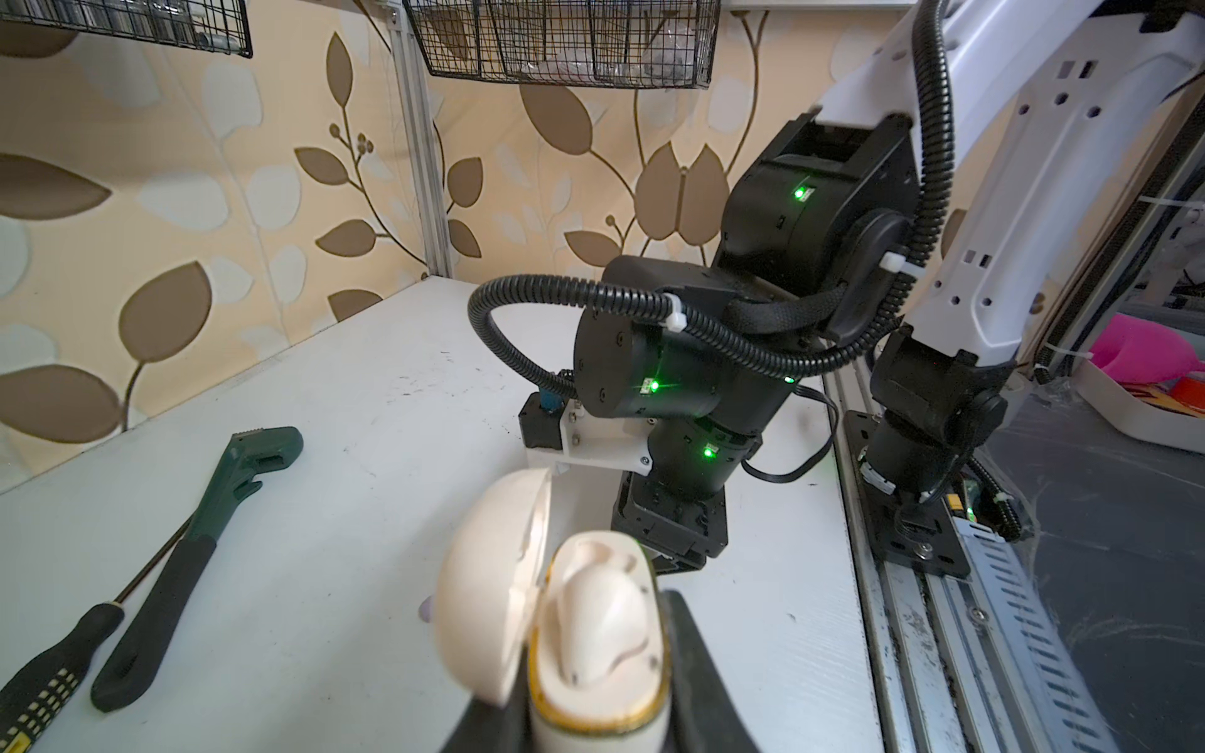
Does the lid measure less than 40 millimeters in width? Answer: Yes.
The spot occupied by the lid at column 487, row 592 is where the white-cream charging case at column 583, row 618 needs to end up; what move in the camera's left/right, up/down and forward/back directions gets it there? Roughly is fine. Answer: 16 millimeters left, 1 millimeter up, 6 millimeters forward.
